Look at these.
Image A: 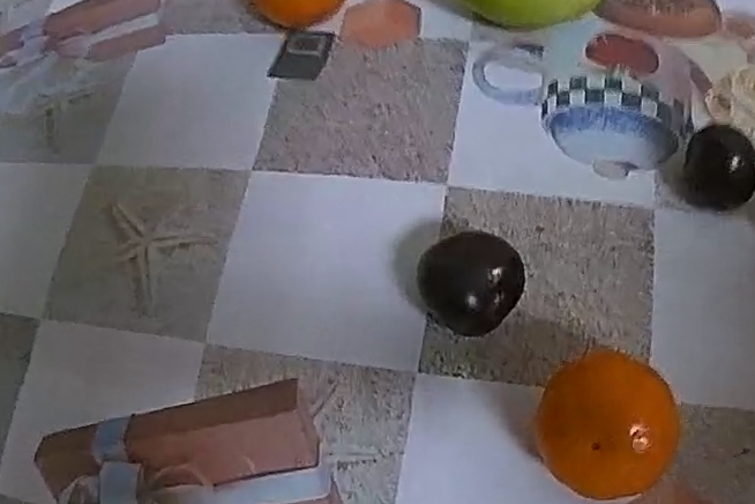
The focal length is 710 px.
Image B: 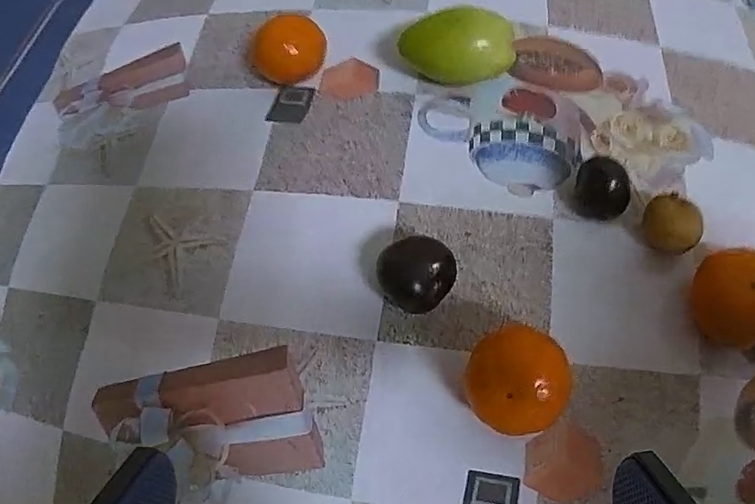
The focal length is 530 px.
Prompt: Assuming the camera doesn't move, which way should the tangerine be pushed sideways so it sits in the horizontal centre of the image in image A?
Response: Left

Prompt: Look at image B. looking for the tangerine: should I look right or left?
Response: Right

